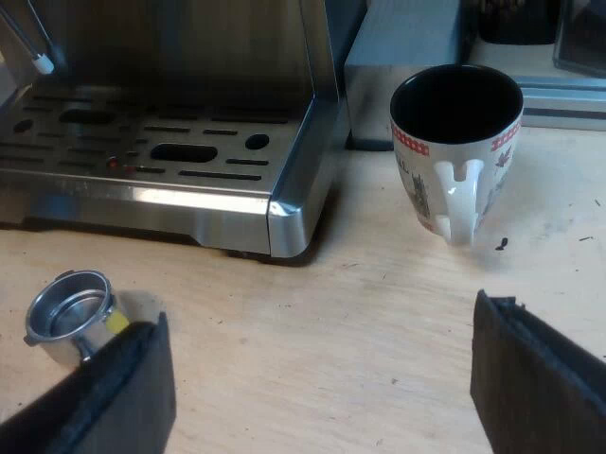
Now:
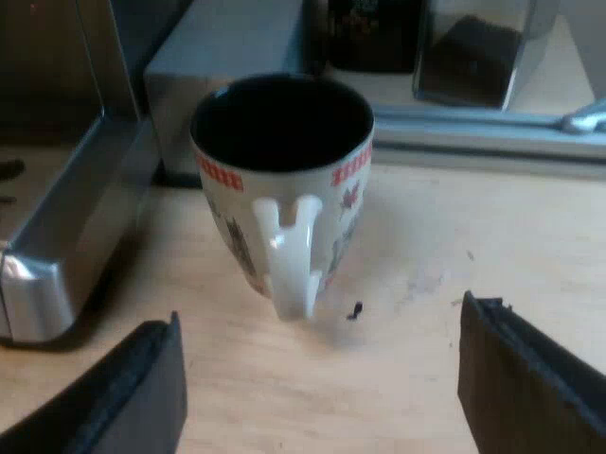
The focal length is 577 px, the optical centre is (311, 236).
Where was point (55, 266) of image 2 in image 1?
[299, 208]
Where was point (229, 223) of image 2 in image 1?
[415, 178]
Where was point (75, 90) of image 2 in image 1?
[294, 81]
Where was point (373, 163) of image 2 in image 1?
[518, 126]
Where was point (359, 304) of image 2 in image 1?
[505, 238]
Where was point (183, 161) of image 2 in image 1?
[363, 129]
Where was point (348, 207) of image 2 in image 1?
[502, 166]
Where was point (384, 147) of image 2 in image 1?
[528, 113]
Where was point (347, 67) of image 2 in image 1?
[495, 40]
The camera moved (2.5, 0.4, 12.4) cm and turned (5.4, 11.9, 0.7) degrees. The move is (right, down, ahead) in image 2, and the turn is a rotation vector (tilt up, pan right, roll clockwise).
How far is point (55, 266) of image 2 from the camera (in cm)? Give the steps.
Match in image 1: (299, 208)
Lens distortion: small
Without the rotation = (299, 208) rotated by (-5.4, -11.9, -0.7) degrees = (177, 263)
Shift in x = 177 - 55 = 122 px
Pixels from centre = 177 - 311 = -134 px
Depth = (focal length × move right - pixels from centre × move ahead) / shift = (577 × 2.5 - (-134) × 12.4) / 122 = (1442.5 - (-1661.6)) / 122 = 3104.1 / 122 = 25.4 cm
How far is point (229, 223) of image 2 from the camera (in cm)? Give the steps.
Match in image 1: (415, 178)
Lens distortion: small
Without the rotation = (415, 178) rotated by (-5.4, -11.9, -0.7) degrees = (293, 233)
Shift in x = 293 - 229 = 64 px
Pixels from centre = 293 - 311 = -18 px
Depth = (focal length × move right - pixels from centre × move ahead) / shift = (577 × 2.5 - (-18) × 12.4) / 64 = (1442.5 - (-223.2)) / 64 = 1665.7 / 64 = 26.0 cm
